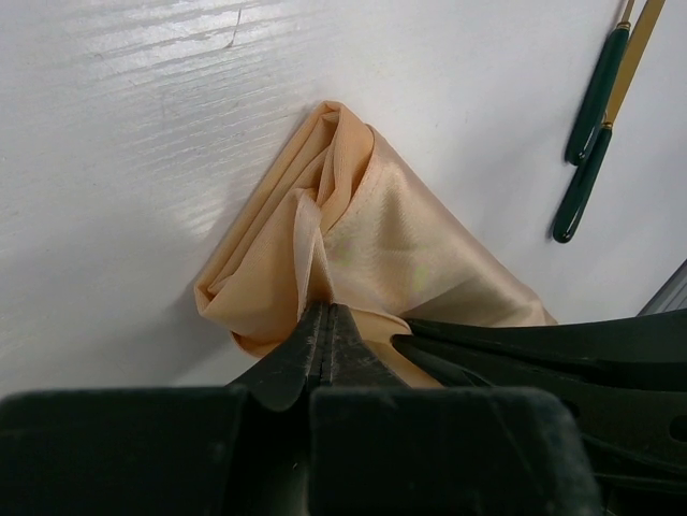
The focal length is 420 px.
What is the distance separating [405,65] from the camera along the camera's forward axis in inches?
6.58

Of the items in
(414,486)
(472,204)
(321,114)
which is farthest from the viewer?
(472,204)

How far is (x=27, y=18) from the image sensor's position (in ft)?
0.32

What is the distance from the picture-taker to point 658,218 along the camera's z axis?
1.354 feet

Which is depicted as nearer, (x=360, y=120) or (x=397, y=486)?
(x=397, y=486)

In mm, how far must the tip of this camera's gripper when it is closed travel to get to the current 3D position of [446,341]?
55

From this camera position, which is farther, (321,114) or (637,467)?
(321,114)

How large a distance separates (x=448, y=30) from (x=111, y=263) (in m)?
0.16

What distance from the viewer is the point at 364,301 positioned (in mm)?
172

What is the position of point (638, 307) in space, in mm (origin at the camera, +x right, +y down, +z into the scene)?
(318, 48, 454)

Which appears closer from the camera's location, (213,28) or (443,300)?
(213,28)

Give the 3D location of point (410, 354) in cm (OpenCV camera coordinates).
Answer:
(2.7, 3.8, 17.7)

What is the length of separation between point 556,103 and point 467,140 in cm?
8.2

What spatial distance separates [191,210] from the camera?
131mm

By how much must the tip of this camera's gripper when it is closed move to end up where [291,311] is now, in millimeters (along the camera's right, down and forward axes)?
(-13, 0, -4)

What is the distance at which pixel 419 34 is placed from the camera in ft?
0.55

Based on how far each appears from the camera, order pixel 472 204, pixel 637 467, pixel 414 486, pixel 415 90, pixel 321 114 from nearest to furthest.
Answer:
pixel 414 486 → pixel 637 467 → pixel 321 114 → pixel 415 90 → pixel 472 204

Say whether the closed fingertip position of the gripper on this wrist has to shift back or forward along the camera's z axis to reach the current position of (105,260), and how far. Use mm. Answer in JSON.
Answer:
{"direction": "back", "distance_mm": 30}

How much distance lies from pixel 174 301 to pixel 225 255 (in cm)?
2.2

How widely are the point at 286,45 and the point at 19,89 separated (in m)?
0.07

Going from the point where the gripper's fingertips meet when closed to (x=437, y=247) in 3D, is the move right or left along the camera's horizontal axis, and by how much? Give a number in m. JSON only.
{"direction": "right", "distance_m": 0.044}

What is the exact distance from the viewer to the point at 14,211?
0.341ft

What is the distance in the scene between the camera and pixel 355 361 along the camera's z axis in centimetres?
9.1

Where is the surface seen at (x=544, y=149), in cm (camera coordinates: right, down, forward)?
(11.8, -6.8, 24.8)

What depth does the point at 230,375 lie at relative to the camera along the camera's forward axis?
157 millimetres

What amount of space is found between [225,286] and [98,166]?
5.0 centimetres

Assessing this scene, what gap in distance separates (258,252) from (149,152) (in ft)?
0.14
